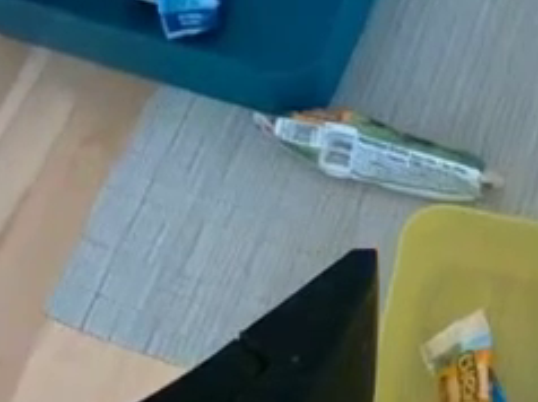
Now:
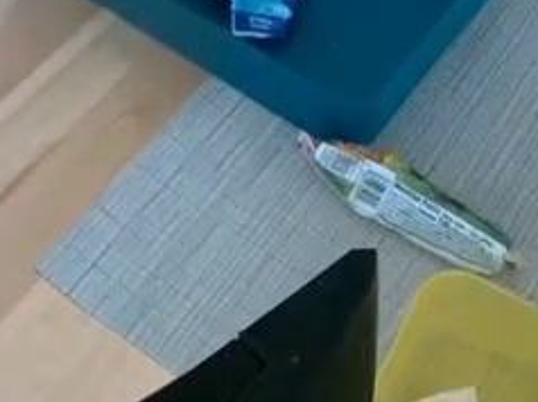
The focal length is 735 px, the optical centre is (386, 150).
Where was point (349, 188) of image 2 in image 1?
[317, 155]
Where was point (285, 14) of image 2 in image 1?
[213, 4]
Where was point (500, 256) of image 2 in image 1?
[476, 180]
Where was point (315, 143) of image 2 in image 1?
[271, 120]
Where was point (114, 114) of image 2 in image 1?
[75, 145]
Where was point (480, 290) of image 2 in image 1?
[465, 218]
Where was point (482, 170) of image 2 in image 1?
[442, 101]
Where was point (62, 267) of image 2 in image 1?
[68, 304]
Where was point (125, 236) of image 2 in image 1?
[118, 258]
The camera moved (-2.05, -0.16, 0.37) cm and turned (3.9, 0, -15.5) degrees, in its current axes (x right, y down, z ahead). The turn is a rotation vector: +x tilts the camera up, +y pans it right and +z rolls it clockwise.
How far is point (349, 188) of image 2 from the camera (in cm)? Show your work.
In image 1: (317, 155)
Lens distortion: small
With the camera's turn undone = (317, 155) rotated by (-3.9, 0, 15.5) degrees = (311, 186)
Shift in x = 311 − 349 = -38 px
Pixels from centre = 311 − 386 = -75 px
Depth = (focal length × move right − pixels from centre × move ahead) / shift = (735 × (-2.05) − (-75) × 0.37) / (-38) = (-1506.75 − (-27.75)) / (-38) = -1479 / (-38) = 38.9 cm
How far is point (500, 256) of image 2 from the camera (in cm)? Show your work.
In image 1: (476, 180)
Lens distortion: small
With the camera's turn undone = (476, 180) rotated by (-3.9, 0, 15.5) degrees = (458, 253)
Shift in x = 458 − 500 = -42 px
Pixels from centre = 458 − 386 = 72 px
Depth = (focal length × move right − pixels from centre × move ahead) / shift = (735 × (-2.05) − 72 × 0.37) / (-42) = (-1506.75 − 26.64) / (-42) = -1533.39 / (-42) = 36.5 cm
